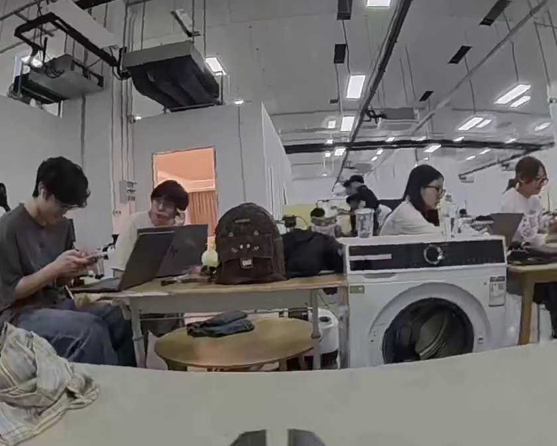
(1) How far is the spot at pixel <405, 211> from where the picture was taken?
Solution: 1863 mm.
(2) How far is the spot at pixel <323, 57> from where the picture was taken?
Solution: 7167 mm.
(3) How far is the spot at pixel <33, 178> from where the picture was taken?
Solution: 4791 mm.
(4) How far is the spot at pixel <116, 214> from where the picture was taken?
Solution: 5743 mm.
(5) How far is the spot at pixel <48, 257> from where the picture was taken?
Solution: 1443 mm.
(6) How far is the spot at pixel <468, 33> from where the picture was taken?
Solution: 6751 mm.
